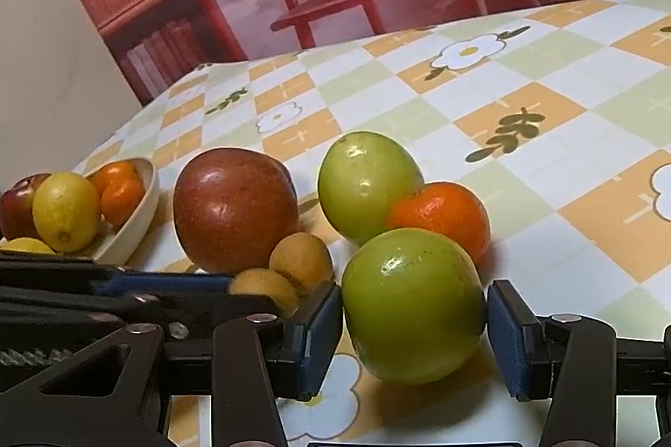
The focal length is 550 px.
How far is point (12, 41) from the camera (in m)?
1.00
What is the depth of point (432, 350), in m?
0.14
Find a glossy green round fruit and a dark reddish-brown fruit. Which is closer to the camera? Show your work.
Glossy green round fruit: at (413, 299), depth ≈ 13.4 cm
Dark reddish-brown fruit: at (232, 196), depth ≈ 22.7 cm
Comparison: 13.4 < 22.7
Closer to the camera: glossy green round fruit
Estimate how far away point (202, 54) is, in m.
0.87
